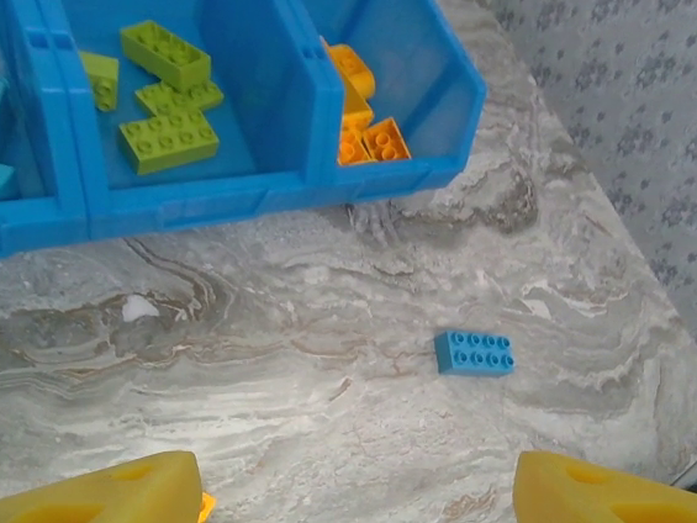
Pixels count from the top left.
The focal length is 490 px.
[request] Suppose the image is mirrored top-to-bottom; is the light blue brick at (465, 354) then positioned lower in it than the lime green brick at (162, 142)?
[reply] no
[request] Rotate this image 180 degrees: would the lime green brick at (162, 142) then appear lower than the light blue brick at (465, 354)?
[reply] yes
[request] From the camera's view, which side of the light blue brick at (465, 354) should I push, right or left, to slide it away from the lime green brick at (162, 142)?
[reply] left
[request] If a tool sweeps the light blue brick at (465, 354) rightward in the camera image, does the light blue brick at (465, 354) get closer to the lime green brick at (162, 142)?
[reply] no
